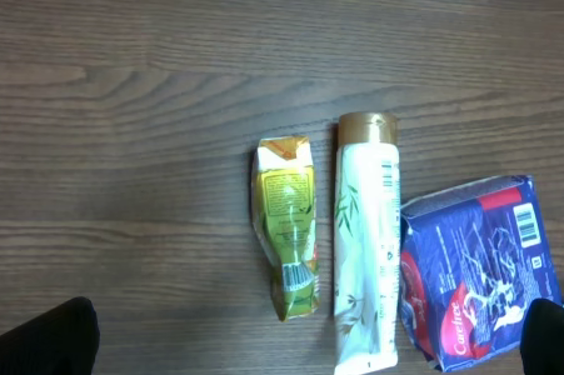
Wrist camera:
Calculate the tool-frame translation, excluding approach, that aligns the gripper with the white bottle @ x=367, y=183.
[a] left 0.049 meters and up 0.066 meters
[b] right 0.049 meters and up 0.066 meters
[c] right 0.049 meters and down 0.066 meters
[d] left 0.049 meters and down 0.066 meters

c

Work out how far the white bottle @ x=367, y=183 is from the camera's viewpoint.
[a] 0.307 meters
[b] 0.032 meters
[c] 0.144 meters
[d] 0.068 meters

a

